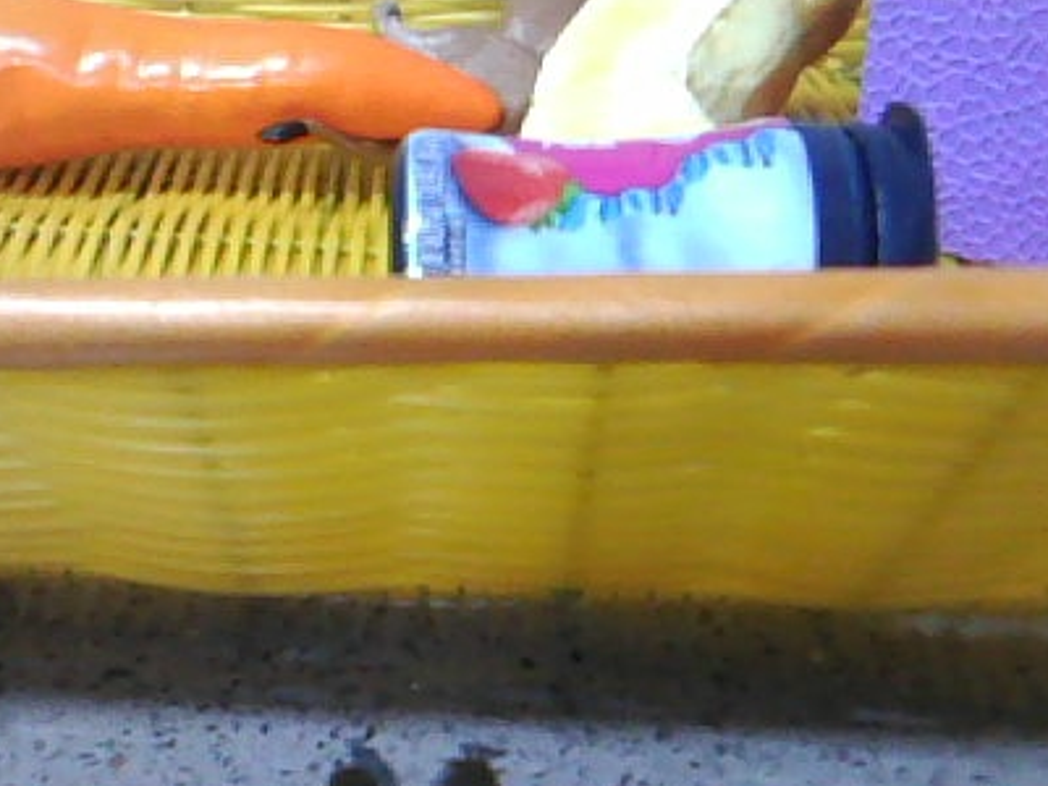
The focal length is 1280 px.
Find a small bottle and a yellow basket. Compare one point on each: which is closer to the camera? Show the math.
Small bottle: at (774, 192), depth ≈ 19.2 cm
Yellow basket: at (153, 368), depth ≈ 13.1 cm
Comparison: 13.1 < 19.2
Answer: yellow basket
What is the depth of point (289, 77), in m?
0.290
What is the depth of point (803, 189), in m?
0.192
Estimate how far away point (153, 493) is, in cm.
15.7
